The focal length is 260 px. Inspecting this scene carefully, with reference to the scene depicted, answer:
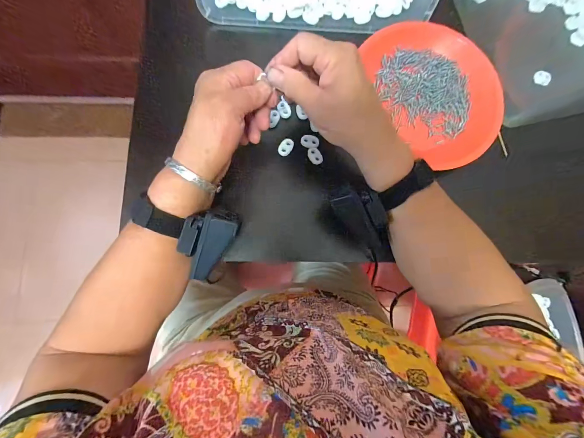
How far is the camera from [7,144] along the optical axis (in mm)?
1123

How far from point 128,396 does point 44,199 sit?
5.267ft

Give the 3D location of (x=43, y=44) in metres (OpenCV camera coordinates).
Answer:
(-1.051, -0.737, 1.108)

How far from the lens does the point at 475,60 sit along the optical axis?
341 mm

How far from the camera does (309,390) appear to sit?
0.620ft

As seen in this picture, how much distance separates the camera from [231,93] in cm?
21.8

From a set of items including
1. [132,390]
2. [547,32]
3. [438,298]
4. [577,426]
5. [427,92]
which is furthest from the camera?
[547,32]

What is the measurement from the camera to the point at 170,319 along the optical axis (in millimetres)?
467

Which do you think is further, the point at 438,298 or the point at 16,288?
the point at 16,288

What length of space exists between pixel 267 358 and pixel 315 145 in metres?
0.237

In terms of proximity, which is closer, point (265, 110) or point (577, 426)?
point (577, 426)

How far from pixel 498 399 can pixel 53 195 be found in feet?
5.988

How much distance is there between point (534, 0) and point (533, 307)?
438 mm

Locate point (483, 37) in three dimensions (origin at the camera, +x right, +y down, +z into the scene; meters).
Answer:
(0.261, -0.248, 0.358)

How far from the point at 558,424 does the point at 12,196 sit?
71.28 inches

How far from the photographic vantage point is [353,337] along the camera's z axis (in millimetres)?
229

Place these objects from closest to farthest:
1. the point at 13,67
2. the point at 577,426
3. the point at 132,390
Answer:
the point at 577,426 → the point at 132,390 → the point at 13,67

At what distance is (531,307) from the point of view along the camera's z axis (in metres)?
0.239

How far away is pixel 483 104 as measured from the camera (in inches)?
13.14

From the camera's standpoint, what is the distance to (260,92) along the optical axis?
237mm

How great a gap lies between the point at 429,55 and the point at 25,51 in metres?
1.527

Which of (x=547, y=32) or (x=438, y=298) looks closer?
(x=438, y=298)

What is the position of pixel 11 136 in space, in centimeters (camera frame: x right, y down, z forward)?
(-121.0, -35.4, 113.0)
